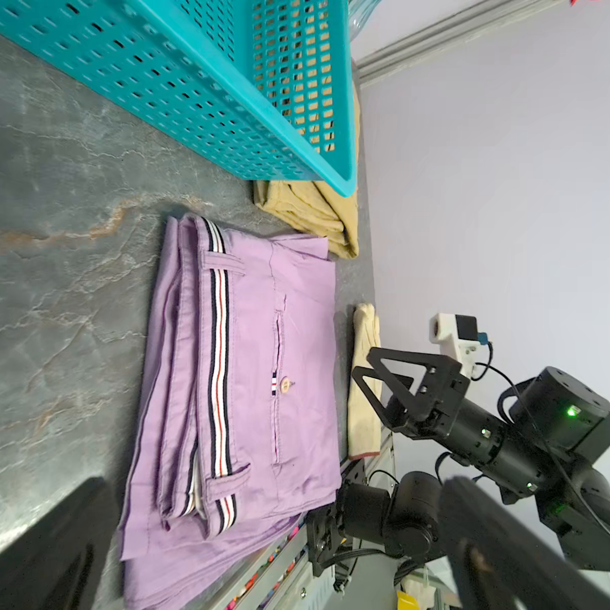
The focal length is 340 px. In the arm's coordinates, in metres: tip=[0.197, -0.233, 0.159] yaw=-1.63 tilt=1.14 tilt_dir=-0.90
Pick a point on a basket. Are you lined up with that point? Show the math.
Basket: pixel (234, 72)
Spot straight below the gripper: (20, 440)
Offset right in the picture ~ 0.030 m
Offset up in the picture ~ 0.167 m
Picture right, in the arm's axes = (cos(yaw), sin(yaw)) = (cos(-1.63), sin(-1.63)) = (-0.059, -0.998)
Picture up, in the arm's axes = (-sin(yaw), cos(yaw)) = (0.998, -0.059)
Move = offset right * picture right + offset up * picture up = 0.030 * (-0.059, -0.998) + 0.167 * (0.998, -0.059) = (0.165, -0.040) m
Target = tip + move = (0.197, -0.233) + (0.165, -0.040) = (0.362, -0.273) m
Distance to move = sqrt(0.165**2 + (-0.040)**2) = 0.170 m
Lined up (within 0.02 m)? 0.170 >= 0.02, so no
